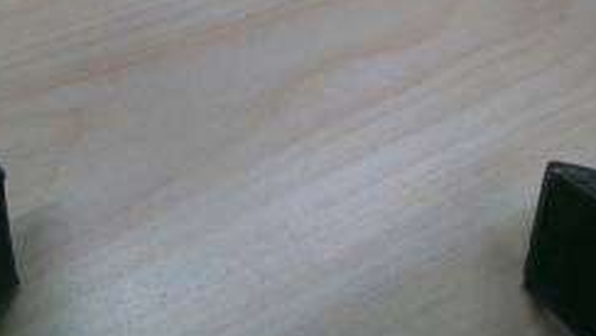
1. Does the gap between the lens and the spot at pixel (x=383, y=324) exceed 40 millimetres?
Yes.
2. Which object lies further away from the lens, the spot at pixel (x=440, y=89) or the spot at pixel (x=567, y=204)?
spot at pixel (x=440, y=89)
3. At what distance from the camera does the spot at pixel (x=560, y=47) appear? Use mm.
130
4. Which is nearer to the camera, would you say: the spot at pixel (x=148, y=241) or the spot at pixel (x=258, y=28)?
spot at pixel (x=148, y=241)
